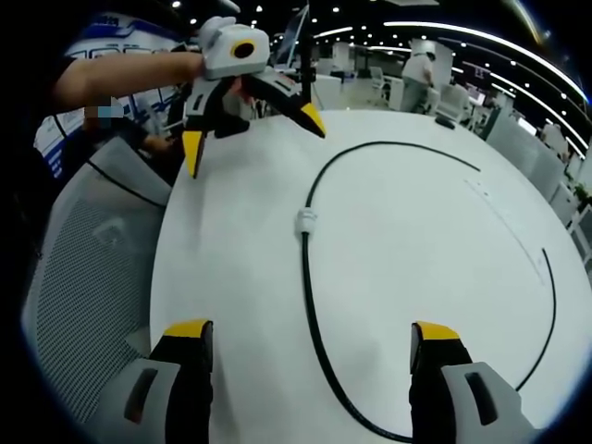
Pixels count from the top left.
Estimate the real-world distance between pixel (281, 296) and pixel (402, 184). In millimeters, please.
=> About 255 mm
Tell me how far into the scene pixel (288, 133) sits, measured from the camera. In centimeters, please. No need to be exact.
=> About 43 cm
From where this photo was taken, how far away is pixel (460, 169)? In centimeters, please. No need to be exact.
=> About 34 cm
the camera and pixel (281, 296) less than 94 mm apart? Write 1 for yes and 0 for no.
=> 0
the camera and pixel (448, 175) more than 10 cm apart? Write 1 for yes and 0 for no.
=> 1
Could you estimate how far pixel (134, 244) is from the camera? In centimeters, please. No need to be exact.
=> About 19 cm
